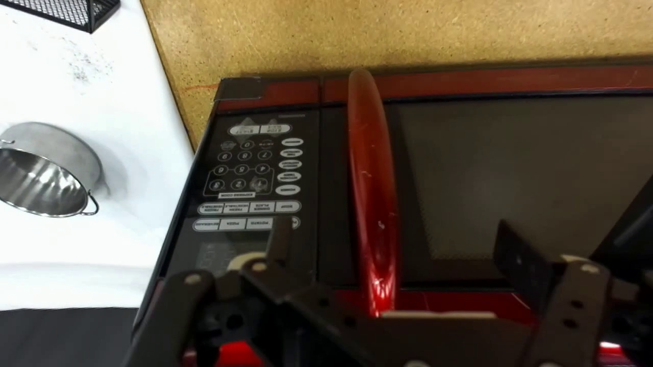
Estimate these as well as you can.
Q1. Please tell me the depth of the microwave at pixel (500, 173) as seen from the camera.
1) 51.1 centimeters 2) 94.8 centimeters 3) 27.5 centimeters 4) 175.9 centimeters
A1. 3)

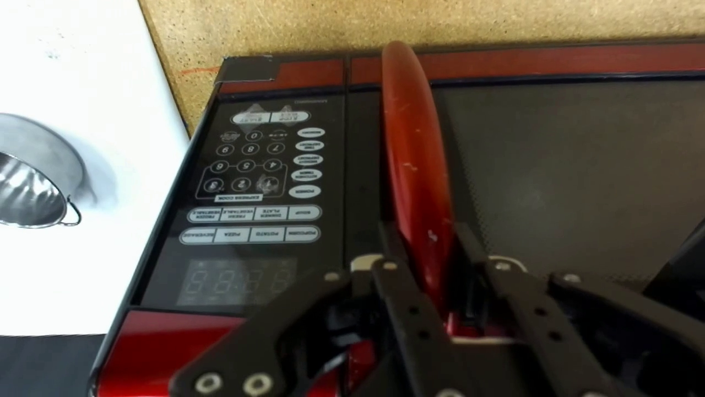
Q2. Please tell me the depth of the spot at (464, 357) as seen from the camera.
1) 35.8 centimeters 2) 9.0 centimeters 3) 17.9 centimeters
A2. 2)

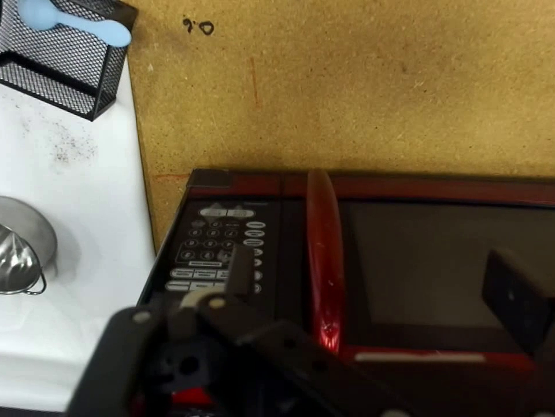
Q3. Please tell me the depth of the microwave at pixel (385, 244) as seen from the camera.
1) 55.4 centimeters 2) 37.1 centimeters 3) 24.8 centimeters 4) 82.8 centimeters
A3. 2)

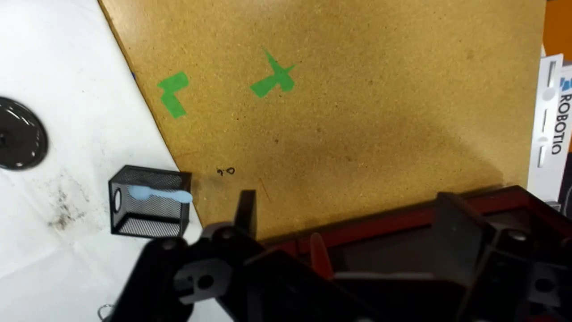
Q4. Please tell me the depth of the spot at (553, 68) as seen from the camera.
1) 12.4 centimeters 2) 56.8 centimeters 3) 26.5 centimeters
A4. 2)

